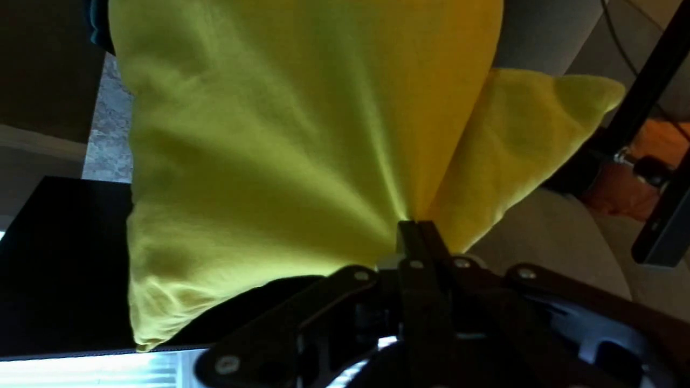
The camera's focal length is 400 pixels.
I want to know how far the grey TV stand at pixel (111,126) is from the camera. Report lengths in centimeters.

71.2

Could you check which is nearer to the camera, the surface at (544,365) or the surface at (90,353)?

surface at (544,365)

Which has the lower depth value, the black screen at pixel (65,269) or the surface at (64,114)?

black screen at pixel (65,269)

